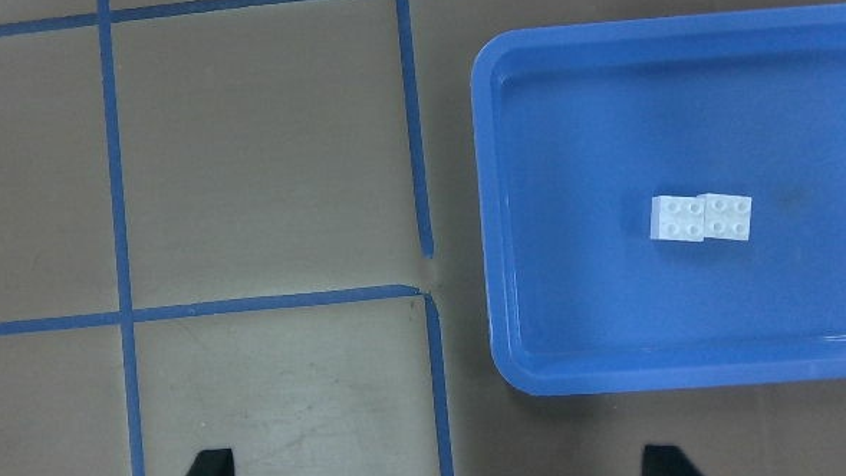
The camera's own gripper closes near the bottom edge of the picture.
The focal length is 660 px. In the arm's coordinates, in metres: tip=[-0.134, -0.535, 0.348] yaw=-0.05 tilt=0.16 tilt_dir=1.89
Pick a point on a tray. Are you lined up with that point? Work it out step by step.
Tray: pixel (573, 328)
Going straight down, the gripper lands at: (433, 309)
Offset right in the image: about 0.107 m
Offset up in the image: about -0.014 m
Image right, in the arm's axes = (cos(yaw), sin(yaw)) = (cos(-0.05), sin(-0.05)) = (0.999, -0.050)
Image up, in the arm's axes = (-sin(yaw), cos(yaw)) = (0.050, 0.999)
Move = offset right * image right + offset up * image up = 0.107 * (0.999, -0.050) + (-0.014) * (0.050, 0.999) = (0.106, -0.019) m
Target = tip + move = (-0.134, -0.535) + (0.106, -0.019) = (-0.028, -0.554) m
Distance to move = sqrt(0.106^2 + (-0.019)^2) = 0.108 m
Lined up (within 0.02 m)? 0.108 >= 0.02, so no
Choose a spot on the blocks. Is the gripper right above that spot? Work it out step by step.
Blocks: pixel (703, 217)
Going straight down, the gripper lands at: (433, 309)
Offset right in the image: about 0.198 m
Offset up in the image: about 0.069 m
Image right, in the arm's axes = (cos(yaw), sin(yaw)) = (cos(-0.05), sin(-0.05)) = (0.999, -0.050)
Image up, in the arm's axes = (-sin(yaw), cos(yaw)) = (0.050, 0.999)
Move = offset right * image right + offset up * image up = 0.198 * (0.999, -0.050) + 0.069 * (0.050, 0.999) = (0.201, 0.059) m
Target = tip + move = (-0.134, -0.535) + (0.201, 0.059) = (0.067, -0.476) m
Distance to move = sqrt(0.201^2 + 0.059^2) = 0.209 m
Lined up (within 0.02 m)? 0.209 >= 0.02, so no
